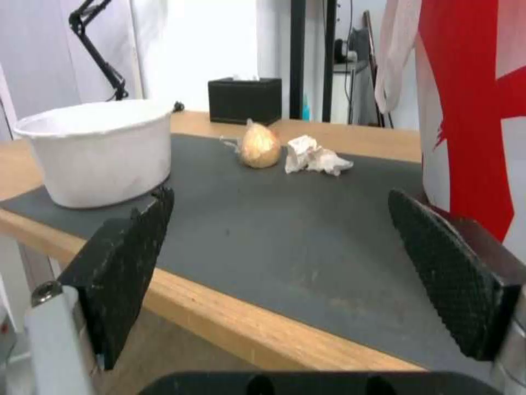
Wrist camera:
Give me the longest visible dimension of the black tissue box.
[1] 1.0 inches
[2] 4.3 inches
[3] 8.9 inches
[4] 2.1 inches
[3] 8.9 inches
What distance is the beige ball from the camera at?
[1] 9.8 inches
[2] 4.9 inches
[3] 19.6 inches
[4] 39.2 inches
[3] 19.6 inches
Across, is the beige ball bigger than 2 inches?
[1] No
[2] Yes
[2] Yes
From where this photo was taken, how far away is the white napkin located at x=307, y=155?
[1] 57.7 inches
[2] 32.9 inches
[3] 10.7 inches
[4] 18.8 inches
[4] 18.8 inches
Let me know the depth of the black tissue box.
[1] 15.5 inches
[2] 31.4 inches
[2] 31.4 inches
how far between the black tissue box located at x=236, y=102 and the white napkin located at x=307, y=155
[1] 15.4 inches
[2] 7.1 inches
[1] 15.4 inches
